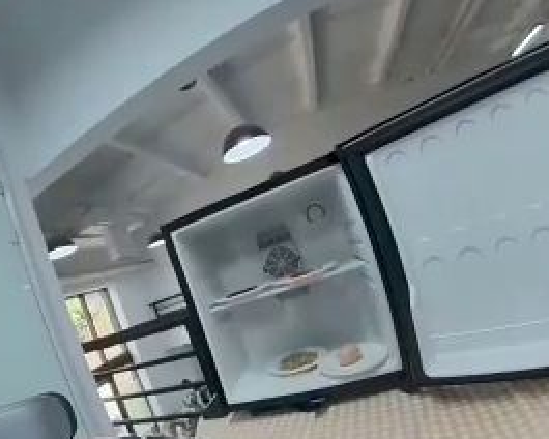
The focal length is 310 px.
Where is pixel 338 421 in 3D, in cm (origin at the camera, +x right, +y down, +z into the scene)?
(14.9, 37.4, 55.8)

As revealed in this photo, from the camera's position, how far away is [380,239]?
573mm

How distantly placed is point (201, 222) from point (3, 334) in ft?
4.298

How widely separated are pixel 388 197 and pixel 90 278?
14.496 ft

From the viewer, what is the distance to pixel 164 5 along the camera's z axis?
5.230ft

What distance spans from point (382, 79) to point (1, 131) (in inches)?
206.63

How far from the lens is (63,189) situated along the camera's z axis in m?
3.597

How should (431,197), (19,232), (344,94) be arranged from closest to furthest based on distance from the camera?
(431,197) < (19,232) < (344,94)

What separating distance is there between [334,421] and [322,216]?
47.7 centimetres

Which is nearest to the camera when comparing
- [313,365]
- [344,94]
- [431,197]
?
[431,197]

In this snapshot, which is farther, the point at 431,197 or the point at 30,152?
the point at 30,152

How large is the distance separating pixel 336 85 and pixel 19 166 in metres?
4.693

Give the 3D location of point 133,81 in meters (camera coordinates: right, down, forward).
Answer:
(-0.700, -0.783, 1.577)

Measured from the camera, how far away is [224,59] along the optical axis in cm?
168.2

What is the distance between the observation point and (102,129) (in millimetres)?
1651

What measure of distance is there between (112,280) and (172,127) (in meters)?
2.442

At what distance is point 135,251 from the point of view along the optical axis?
4371mm

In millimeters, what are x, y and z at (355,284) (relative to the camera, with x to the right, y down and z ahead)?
(207, 157, 822)

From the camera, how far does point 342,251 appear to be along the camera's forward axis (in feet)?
2.706

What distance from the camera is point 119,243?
4277 mm

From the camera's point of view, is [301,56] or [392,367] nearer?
[392,367]

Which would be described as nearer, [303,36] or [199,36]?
[199,36]

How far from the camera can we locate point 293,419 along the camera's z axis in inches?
23.79
